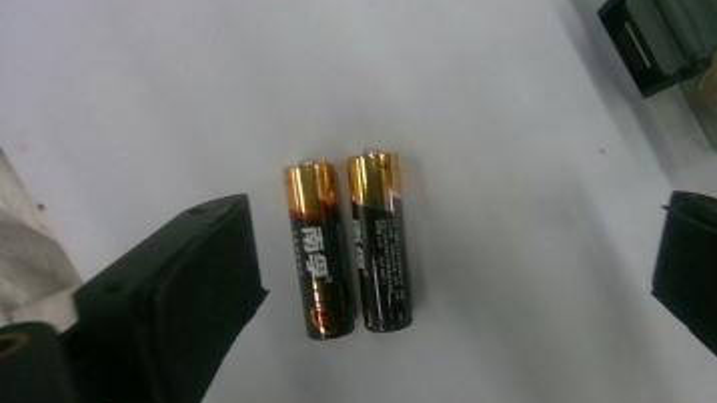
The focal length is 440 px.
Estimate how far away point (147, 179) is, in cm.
13.5
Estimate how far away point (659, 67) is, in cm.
10.2
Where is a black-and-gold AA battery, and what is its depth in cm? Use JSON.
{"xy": [373, 167], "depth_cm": 11.8}
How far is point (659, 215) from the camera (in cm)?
12.3
